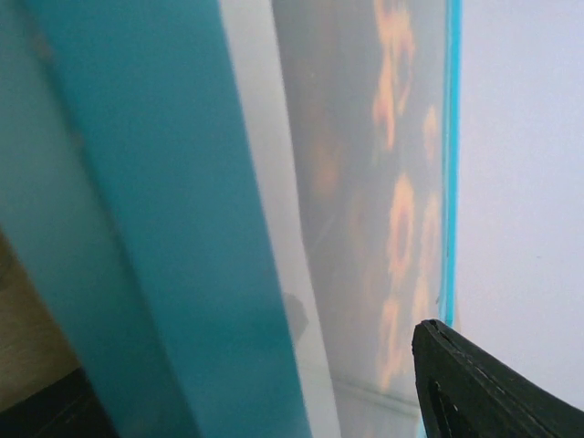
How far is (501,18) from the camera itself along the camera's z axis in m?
0.377

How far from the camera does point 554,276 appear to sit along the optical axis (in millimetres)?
464

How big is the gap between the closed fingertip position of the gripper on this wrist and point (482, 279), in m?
0.508

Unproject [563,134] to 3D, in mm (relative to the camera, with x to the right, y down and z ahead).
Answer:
(302, -92, 393)

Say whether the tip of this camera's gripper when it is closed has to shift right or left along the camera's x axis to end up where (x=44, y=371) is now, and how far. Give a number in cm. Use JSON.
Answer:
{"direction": "left", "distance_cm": 4.7}

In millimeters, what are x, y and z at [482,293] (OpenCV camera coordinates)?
(282, 113, 527)

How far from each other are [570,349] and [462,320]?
14.0 cm

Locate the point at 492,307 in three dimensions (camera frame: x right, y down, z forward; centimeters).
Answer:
(29.8, 13.4, 52.8)

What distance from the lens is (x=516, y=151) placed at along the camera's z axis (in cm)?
42.4

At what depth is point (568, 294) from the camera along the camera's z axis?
46.3cm

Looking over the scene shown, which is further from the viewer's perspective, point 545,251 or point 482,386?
point 545,251

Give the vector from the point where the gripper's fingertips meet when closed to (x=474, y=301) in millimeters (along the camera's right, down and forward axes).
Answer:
(277, 95, 444)

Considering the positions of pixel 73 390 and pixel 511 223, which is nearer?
pixel 73 390

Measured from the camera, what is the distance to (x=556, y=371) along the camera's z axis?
0.520 metres

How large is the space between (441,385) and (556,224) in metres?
0.457

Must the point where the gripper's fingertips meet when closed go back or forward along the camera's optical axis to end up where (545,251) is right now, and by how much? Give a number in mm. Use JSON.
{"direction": "forward", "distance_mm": 360}

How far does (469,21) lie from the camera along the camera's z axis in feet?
1.288

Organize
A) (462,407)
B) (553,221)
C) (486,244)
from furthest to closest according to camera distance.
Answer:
(486,244)
(553,221)
(462,407)

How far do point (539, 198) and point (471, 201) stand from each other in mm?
77

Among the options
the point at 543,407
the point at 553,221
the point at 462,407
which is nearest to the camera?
the point at 543,407

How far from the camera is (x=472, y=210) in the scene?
48.2cm

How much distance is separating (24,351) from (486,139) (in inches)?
19.08

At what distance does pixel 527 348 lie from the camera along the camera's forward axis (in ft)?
1.732

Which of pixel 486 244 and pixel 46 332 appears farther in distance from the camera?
pixel 486 244

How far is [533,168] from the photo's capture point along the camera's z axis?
42.3 cm
